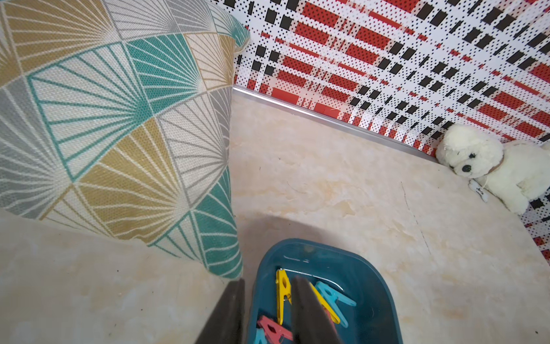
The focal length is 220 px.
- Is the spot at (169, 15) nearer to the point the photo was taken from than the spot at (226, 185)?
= No.
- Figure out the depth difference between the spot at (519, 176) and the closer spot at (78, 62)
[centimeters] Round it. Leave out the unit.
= 41
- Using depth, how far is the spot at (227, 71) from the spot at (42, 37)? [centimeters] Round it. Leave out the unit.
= 18
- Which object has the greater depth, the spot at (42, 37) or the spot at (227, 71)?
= spot at (227, 71)
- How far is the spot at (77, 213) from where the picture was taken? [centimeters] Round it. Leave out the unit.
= 16
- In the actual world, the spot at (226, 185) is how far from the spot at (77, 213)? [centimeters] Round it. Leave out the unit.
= 11
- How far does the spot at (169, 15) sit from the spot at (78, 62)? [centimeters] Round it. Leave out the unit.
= 13
